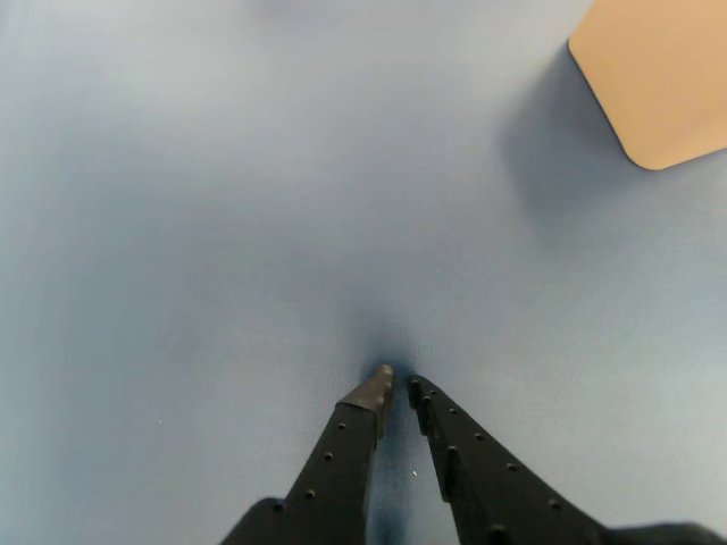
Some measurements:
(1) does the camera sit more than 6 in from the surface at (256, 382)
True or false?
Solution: False
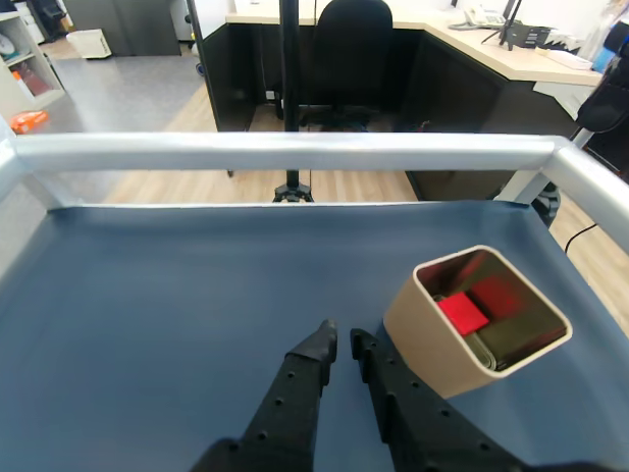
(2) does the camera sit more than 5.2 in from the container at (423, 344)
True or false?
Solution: True
